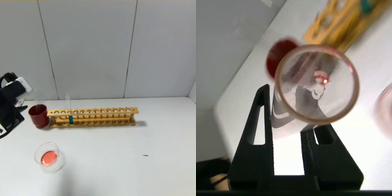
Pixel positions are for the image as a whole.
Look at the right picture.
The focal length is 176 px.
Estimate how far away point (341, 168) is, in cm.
6.9
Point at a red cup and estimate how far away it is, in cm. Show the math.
Location: (277, 55)
Edge pixels: (266, 70), (290, 38)
Size in the image = sqrt((290 - 266)^2 + (70 - 38)^2) = 40 px
True size ≈ 7.4 cm
Depth = focal length * true size / size in the image = 176 * 7.4 / 40 = 32.6 cm
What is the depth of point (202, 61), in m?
0.477
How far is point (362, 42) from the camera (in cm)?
31.3
